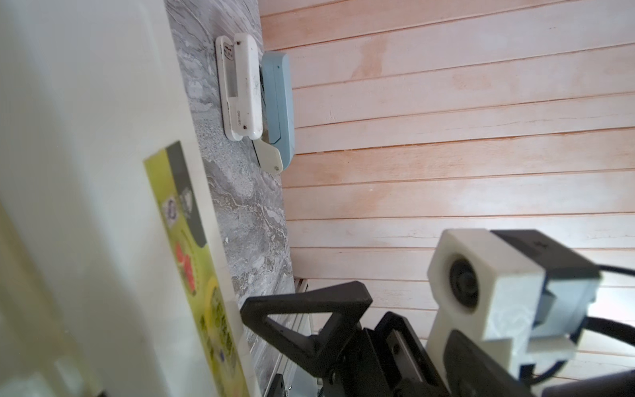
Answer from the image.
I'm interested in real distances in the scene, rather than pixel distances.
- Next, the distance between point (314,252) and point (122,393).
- 0.542 m
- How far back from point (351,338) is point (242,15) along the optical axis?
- 0.169 m
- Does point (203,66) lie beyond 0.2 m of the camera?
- yes
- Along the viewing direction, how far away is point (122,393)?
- 0.062 m
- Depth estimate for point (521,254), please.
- 0.101 m
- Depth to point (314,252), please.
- 0.598 m
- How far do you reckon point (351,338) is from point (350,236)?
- 0.401 m
